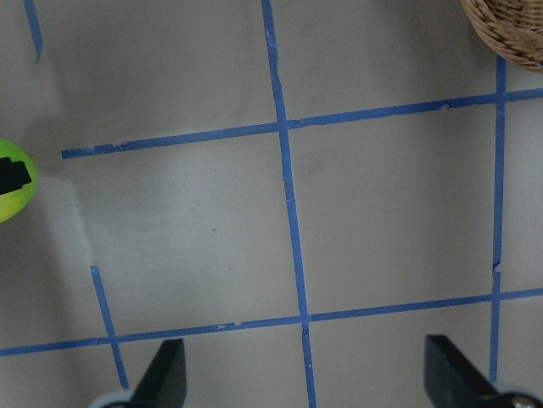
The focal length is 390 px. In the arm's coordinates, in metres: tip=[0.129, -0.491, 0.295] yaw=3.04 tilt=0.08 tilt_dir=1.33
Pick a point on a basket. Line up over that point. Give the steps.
Basket: pixel (513, 16)
Spot straight below the gripper: (286, 203)
Offset right in the image ≈ 0.227 m
Offset up in the image ≈ 0.190 m
Image right, in the arm's axes = (cos(yaw), sin(yaw)) = (cos(3.04), sin(3.04)) = (-0.995, 0.101)
Image up, in the arm's axes = (-sin(yaw), cos(yaw)) = (-0.101, -0.995)
Move = offset right × image right + offset up × image up = 0.227 × (-0.995, 0.101) + 0.190 × (-0.101, -0.995) = (-0.245, -0.166) m
New position = tip + move = (0.129, -0.491) + (-0.245, -0.166) = (-0.116, -0.657) m
Distance to move = √((-0.245)² + (-0.166)²) = 0.296 m
Lined up before moving (within 0.02 m)? 0.296 ≥ 0.02, so no
